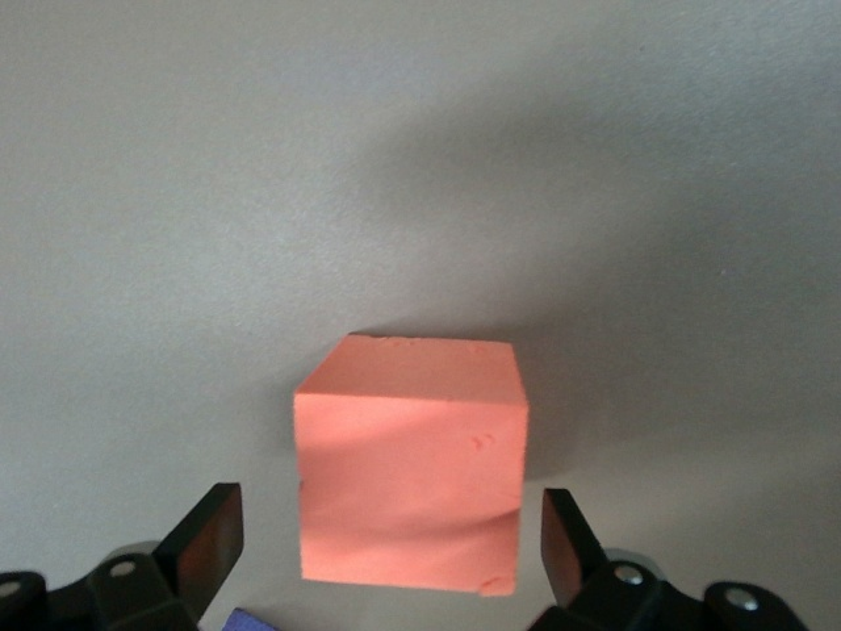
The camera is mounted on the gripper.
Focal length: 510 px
(1) vertical distance from gripper axis to the pink block at (410, 423) (end-effector frame)? I need it in mm.
Solution: 38 millimeters up
(2) What's the sideways correction so the jaws line up with the pink block at (410, 423)? I need it in mm.
Solution: 7 millimeters to the right
(3) How far is the pink block at (410, 423) from where the picture was taken? I need it in mm.
Solution: 134 millimeters
